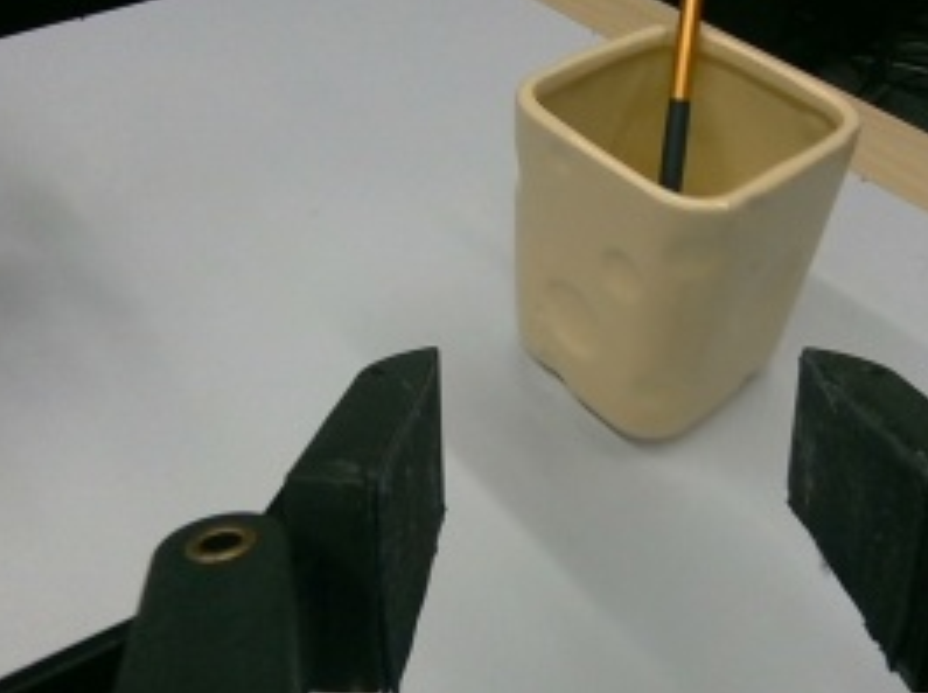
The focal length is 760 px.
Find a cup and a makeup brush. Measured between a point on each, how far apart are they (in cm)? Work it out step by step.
Cup: at (656, 271), depth ≈ 20.7 cm
Makeup brush: at (677, 127), depth ≈ 25.3 cm
Difference across the image ≈ 5.5 cm
Depth difference = 25.3 − 20.7 = 4.6 cm
Distance = √(difference across the image² + depth difference²) = √(5.5² + 4.6²) = 7.2 cm
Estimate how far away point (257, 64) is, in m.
0.438
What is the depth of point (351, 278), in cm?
32.6
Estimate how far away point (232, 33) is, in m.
0.463
